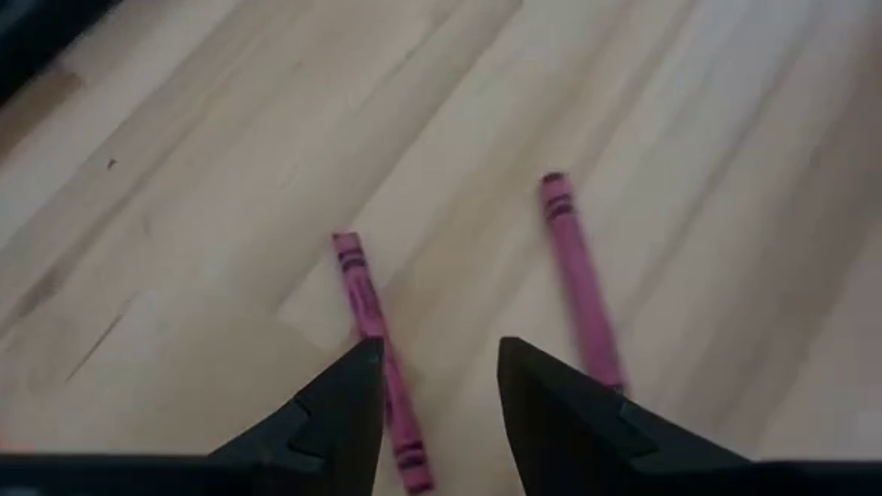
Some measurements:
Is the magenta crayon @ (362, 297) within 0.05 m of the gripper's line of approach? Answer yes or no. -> Yes
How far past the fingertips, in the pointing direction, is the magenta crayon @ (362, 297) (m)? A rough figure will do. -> Approximately 0.04 m
